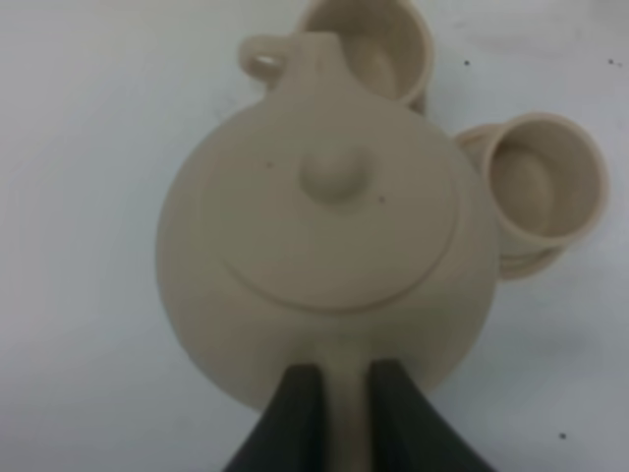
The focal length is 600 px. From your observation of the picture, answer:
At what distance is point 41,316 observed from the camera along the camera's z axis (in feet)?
0.792

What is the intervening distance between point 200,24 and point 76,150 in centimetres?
8.1

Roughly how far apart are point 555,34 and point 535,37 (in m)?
0.012

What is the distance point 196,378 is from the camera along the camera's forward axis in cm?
25.0

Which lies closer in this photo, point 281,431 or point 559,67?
point 281,431

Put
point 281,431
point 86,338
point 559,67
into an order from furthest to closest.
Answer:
1. point 559,67
2. point 86,338
3. point 281,431

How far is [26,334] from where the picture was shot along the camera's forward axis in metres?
0.239

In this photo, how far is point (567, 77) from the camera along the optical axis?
1.029ft

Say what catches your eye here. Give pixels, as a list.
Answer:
- brown teapot (325, 247)

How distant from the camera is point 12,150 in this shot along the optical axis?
9.83 inches

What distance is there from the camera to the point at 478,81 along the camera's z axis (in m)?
0.303

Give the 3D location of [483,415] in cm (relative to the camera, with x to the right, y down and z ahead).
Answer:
(7.5, 8.1, 27.3)

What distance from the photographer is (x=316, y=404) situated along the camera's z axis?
99 millimetres

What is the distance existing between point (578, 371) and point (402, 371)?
209mm

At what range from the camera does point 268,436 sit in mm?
88

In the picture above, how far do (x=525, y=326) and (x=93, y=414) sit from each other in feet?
0.635

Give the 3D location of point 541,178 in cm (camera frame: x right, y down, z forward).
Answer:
(9.6, -2.5, 25.7)
